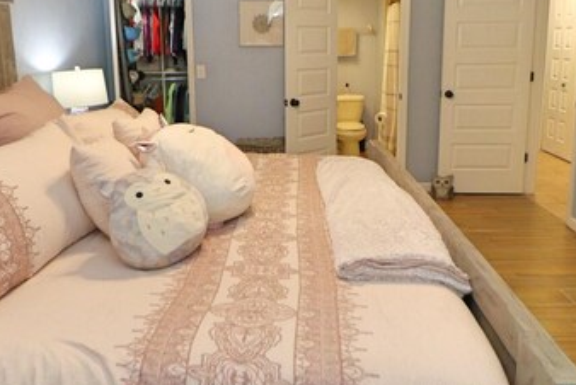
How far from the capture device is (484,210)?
4.26m

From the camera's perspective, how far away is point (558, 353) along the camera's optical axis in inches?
44.9

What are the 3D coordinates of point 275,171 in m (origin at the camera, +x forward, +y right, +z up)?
(2.48, -0.07, 0.11)

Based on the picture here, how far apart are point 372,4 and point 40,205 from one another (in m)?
5.48

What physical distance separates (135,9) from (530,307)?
370 cm

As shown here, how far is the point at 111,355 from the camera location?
3.69 feet

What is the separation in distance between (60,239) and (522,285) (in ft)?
8.33

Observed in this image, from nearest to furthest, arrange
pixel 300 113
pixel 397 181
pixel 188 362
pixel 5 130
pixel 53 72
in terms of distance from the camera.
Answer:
pixel 188 362 < pixel 5 130 < pixel 397 181 < pixel 53 72 < pixel 300 113

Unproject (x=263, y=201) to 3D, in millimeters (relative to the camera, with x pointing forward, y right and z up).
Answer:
(2069, -105, -32)

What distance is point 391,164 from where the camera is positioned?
8.30 ft

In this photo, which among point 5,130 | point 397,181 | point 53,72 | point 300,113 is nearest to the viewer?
point 5,130

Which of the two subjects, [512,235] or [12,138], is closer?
[12,138]

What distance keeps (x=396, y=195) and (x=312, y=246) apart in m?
0.47

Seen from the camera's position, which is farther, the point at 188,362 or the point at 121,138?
the point at 121,138

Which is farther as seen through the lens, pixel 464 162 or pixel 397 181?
pixel 464 162

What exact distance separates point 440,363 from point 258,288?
49 cm

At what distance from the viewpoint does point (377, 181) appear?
2125 mm

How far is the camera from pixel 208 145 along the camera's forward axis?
6.05 feet

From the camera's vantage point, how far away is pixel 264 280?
1.42m

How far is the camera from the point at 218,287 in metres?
1.39

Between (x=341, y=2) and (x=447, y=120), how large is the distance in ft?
8.02

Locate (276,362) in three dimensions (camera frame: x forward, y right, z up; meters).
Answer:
(1.10, -0.03, -0.36)

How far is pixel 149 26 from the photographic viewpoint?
4.22 m
